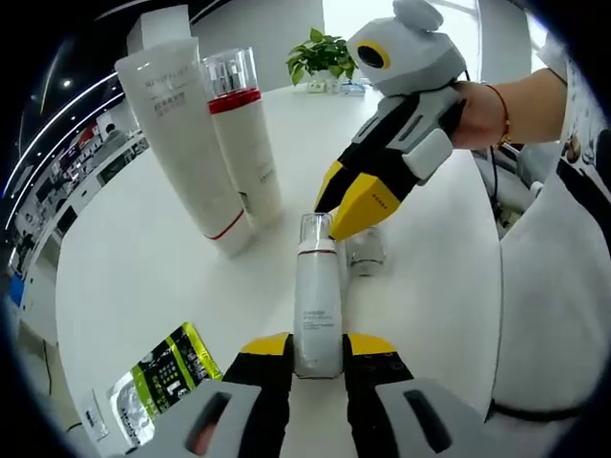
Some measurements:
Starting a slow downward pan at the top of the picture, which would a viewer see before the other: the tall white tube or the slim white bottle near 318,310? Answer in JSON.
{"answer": "the tall white tube"}

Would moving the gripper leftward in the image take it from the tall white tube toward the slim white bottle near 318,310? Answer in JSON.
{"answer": "no"}

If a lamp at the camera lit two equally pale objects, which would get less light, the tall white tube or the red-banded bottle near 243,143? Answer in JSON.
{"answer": "the red-banded bottle"}

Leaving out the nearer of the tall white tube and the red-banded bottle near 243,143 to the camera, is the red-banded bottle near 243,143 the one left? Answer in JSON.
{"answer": "yes"}

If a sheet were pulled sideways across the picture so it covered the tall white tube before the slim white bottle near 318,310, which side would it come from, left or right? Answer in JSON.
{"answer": "left"}

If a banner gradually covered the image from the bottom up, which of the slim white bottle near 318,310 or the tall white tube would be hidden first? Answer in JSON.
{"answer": "the slim white bottle"}

